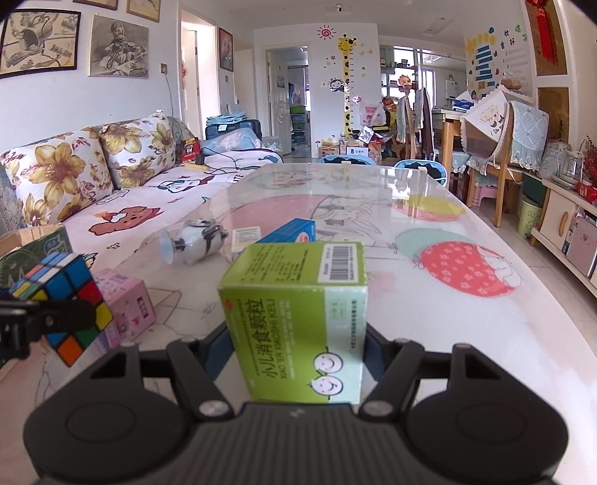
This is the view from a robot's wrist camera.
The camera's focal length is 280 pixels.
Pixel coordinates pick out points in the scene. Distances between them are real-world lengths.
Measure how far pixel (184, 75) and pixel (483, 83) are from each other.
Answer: 3168 millimeters
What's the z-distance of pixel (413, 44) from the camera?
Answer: 3306 millimeters
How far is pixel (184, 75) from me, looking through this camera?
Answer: 2292 millimeters
